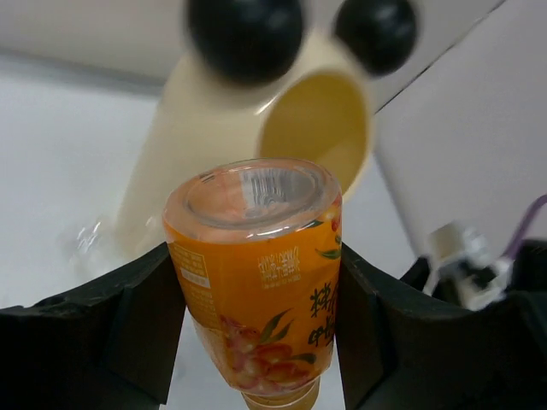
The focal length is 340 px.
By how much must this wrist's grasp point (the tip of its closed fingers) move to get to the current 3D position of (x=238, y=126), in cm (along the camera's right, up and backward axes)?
(-1.7, 7.1, -7.5)

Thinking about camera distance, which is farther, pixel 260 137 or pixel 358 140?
pixel 358 140

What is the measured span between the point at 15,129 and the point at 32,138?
21mm

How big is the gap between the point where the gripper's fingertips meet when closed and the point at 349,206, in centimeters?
59.2

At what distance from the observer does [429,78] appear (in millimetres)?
751

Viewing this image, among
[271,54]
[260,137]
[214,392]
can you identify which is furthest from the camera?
[214,392]

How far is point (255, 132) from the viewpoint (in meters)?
0.223

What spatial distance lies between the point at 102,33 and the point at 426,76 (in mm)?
660

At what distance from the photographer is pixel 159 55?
551mm

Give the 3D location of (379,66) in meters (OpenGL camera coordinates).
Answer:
(0.088, 0.118, -0.278)

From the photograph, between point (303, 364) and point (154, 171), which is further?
point (154, 171)

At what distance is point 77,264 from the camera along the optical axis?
40.9cm

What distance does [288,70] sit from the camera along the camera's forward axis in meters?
0.213

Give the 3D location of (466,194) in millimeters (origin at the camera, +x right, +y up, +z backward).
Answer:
(397, 29, -686)

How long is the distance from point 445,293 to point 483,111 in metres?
0.516

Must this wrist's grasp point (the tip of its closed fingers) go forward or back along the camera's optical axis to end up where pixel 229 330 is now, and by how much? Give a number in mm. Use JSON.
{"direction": "back", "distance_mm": 43}

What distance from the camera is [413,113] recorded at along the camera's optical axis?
0.787 m

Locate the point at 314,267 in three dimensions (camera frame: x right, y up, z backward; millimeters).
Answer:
(12, -18, -101)

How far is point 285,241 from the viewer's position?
3.62 inches

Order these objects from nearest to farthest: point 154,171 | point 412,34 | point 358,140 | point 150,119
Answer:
1. point 412,34
2. point 154,171
3. point 358,140
4. point 150,119

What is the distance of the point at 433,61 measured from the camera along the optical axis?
725mm

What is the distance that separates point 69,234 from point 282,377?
1.311ft

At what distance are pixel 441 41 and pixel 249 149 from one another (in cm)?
64.5

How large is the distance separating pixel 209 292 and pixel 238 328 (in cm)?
1.5

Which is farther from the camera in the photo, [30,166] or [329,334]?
[30,166]

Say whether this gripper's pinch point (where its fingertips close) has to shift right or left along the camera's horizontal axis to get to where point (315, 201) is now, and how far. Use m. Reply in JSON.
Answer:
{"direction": "right", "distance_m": 0.020}

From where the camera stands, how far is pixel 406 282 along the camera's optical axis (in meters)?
0.350
